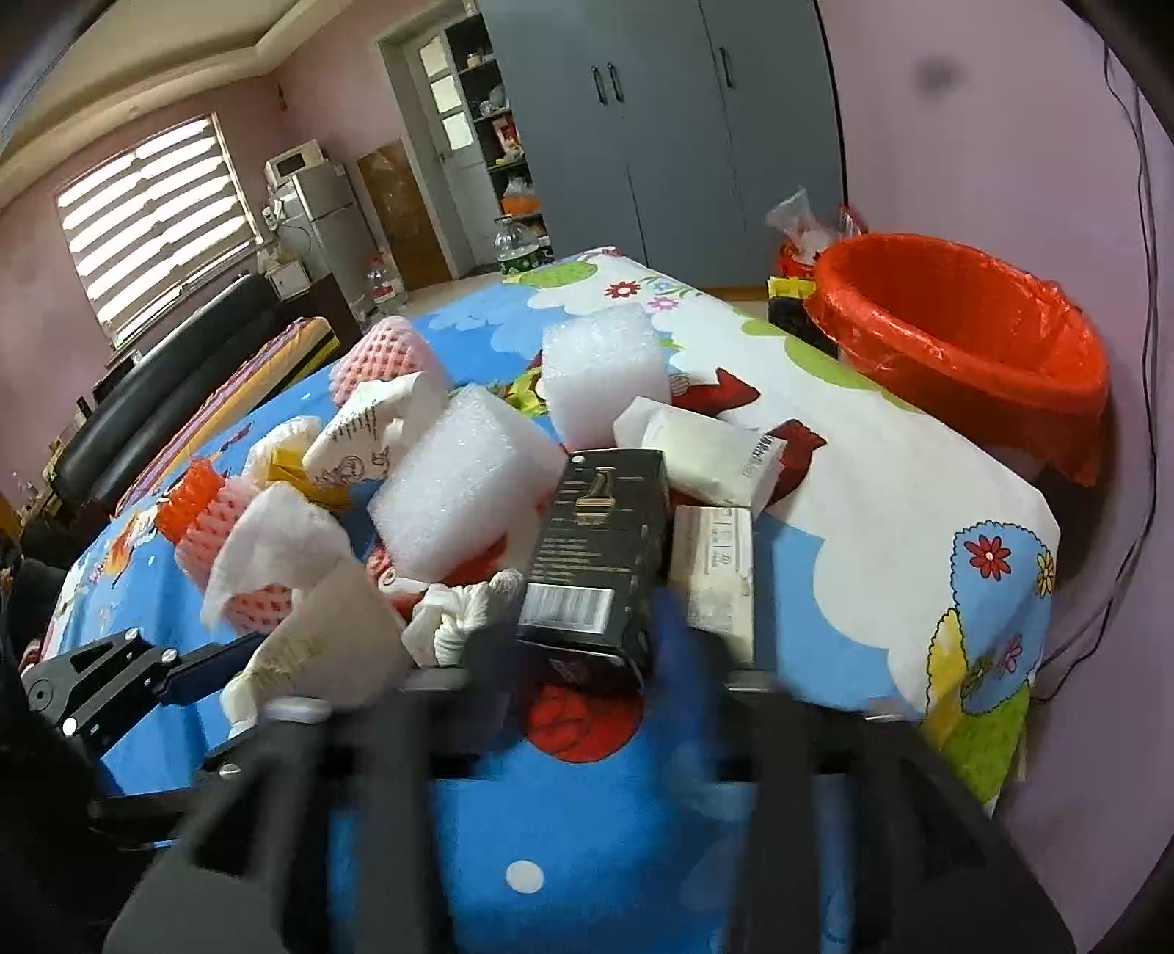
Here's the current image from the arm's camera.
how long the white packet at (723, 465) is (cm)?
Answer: Roughly 7.5 cm.
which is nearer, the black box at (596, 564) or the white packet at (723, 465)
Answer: The black box.
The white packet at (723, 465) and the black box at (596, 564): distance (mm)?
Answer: Roughly 74 mm.
